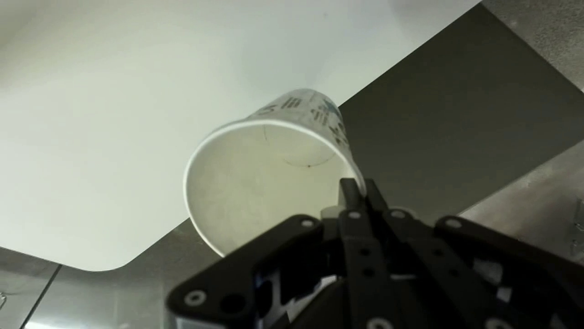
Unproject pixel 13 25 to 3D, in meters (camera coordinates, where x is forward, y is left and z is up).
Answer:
(0.269, 0.226, 0.112)

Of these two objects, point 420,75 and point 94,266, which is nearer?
point 94,266

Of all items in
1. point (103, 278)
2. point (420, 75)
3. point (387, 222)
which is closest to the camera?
point (387, 222)

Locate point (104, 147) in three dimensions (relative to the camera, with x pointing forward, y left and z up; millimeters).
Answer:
(366, 207, 20)

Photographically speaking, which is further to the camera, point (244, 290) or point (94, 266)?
point (94, 266)

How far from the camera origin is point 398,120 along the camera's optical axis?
1.984 ft

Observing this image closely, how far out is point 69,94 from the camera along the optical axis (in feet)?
1.043

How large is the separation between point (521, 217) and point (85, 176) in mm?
3274

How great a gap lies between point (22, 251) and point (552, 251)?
4520 mm

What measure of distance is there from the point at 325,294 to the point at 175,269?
214.6 centimetres

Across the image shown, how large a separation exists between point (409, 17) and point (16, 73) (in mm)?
384

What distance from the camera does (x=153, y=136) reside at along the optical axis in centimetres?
37.4

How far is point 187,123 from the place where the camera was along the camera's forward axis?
37.6cm

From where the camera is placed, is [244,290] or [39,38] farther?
[39,38]

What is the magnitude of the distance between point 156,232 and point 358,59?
36.2 cm

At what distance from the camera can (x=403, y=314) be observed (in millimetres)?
81

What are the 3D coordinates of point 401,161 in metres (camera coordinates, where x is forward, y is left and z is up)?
(0.587, -0.187, 0.007)

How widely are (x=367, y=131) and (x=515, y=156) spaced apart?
237 mm

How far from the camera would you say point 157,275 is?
6.548 feet

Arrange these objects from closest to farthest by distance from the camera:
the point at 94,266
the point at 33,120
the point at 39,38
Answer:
1. the point at 39,38
2. the point at 33,120
3. the point at 94,266

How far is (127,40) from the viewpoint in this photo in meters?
0.301

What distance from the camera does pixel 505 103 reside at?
0.547m

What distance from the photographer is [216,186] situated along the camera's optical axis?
191mm
